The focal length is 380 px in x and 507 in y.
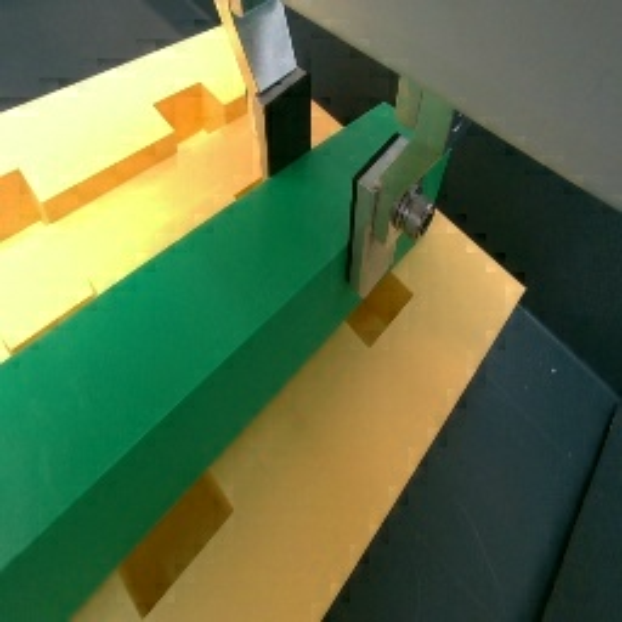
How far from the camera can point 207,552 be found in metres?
0.114

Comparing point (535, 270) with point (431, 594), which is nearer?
point (431, 594)

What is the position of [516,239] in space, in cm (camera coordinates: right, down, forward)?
(13.5, -3.4, 24.0)

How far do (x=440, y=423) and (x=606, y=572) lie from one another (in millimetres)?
95

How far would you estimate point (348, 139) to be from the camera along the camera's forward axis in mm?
157

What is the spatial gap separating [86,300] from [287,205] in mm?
92

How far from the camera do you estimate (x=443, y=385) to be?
15.1 centimetres

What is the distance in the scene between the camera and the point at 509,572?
17.4cm

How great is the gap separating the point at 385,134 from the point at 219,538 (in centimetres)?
13.0

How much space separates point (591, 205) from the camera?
0.209m

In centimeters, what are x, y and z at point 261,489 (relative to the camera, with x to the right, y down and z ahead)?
(-1.4, 4.4, 12.4)

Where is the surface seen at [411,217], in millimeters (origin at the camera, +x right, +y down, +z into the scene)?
(30, -20, 106)

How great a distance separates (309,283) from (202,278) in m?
0.032

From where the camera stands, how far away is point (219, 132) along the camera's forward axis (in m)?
0.221

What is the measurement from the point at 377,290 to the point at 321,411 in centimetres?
6.5

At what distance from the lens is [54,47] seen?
0.315m

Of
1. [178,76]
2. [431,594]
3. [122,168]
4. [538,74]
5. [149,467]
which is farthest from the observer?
[178,76]

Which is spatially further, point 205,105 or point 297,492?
point 205,105

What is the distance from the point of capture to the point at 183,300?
10.8 cm

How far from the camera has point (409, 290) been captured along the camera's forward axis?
0.172 metres

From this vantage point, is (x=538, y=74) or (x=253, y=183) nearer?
(x=538, y=74)

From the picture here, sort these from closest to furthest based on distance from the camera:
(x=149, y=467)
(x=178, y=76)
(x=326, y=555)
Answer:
(x=149, y=467) → (x=326, y=555) → (x=178, y=76)

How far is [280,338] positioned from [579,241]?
19.9cm
